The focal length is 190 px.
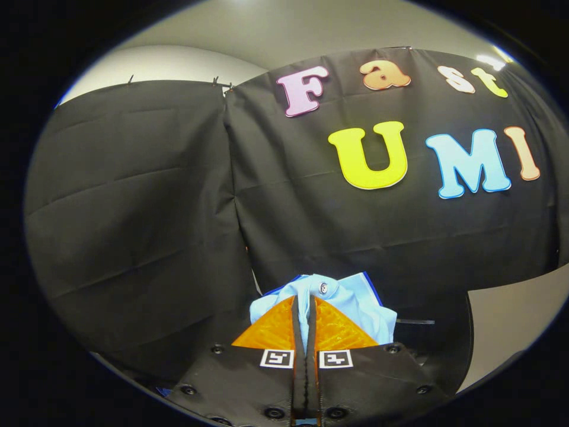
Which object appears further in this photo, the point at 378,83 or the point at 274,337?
the point at 378,83

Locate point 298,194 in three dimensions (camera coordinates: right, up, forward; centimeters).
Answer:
(5.8, 9.4, 80.7)

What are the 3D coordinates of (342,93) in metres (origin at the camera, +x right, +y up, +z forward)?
(0.239, 0.623, 0.667)

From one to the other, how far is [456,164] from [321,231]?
26.27 inches

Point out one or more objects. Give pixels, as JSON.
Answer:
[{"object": "light blue shirt", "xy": [351, 299]}]

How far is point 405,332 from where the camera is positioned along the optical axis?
2.000ft

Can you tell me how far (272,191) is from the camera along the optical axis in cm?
82.5

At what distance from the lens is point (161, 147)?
63.9cm

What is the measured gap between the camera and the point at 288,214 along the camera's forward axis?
816mm

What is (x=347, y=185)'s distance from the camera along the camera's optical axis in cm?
74.1

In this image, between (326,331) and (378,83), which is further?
(378,83)

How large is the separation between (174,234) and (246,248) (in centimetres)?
35.7

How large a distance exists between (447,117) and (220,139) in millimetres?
1069

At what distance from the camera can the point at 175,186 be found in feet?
2.267

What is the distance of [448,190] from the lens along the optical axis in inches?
21.07

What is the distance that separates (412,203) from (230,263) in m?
0.828

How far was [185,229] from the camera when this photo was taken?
2.322 ft

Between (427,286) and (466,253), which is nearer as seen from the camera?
(466,253)
